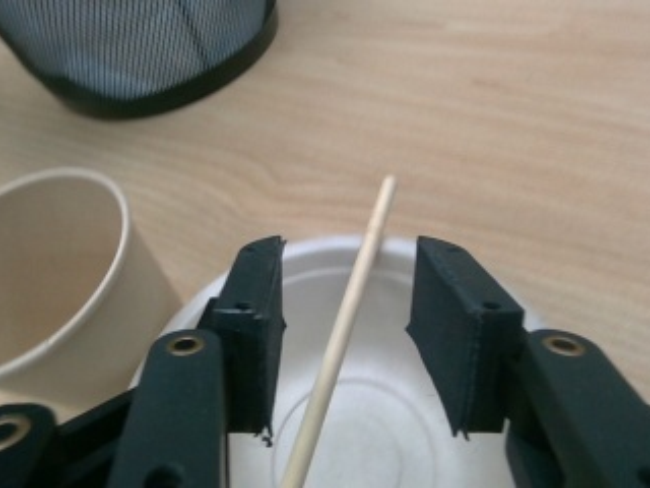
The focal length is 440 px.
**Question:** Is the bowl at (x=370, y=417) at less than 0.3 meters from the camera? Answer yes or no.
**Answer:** yes

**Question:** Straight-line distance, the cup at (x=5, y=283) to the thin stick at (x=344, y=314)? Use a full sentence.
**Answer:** The distance separating the cup at (x=5, y=283) and the thin stick at (x=344, y=314) is roughly 0.125 meters.

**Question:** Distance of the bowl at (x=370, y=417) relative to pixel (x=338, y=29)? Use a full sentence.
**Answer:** Going straight from pixel (x=338, y=29) to the bowl at (x=370, y=417) covers 0.266 meters.

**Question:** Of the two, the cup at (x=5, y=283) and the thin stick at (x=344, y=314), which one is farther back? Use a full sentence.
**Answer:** Of the two, the cup at (x=5, y=283) and the thin stick at (x=344, y=314), the farther is the cup.

